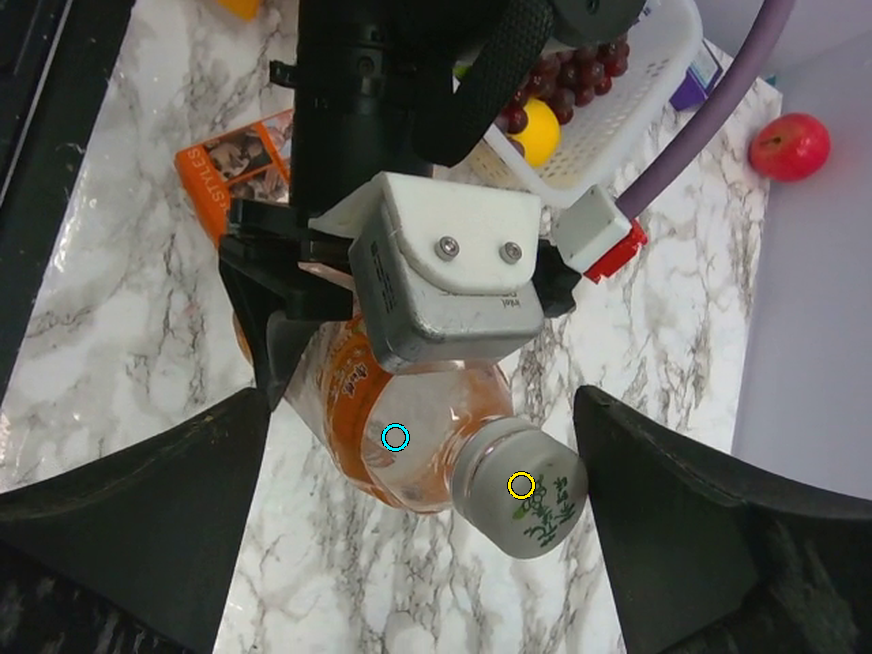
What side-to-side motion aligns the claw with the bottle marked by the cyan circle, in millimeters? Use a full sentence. To line the gripper up with the bottle marked by the cyan circle, it needs to move 7 mm to the left.
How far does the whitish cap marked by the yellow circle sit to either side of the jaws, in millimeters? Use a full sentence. With respect to the gripper tips, the lateral displacement of the whitish cap marked by the yellow circle is 25 mm to the right.
